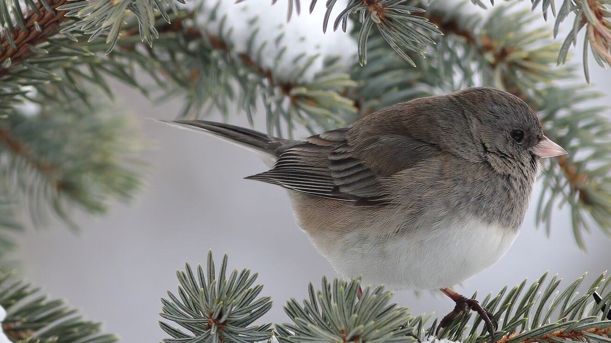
distance from camera to the gray bird @ (412, 188): 38cm
the spot at pixel (41, 63) depth from viewpoint: 31cm
the spot at pixel (311, 196) farther than the spot at pixel (586, 15) by: 15cm
distance between the spot at pixel (41, 63) and the gray bird @ (412, 188): 14cm
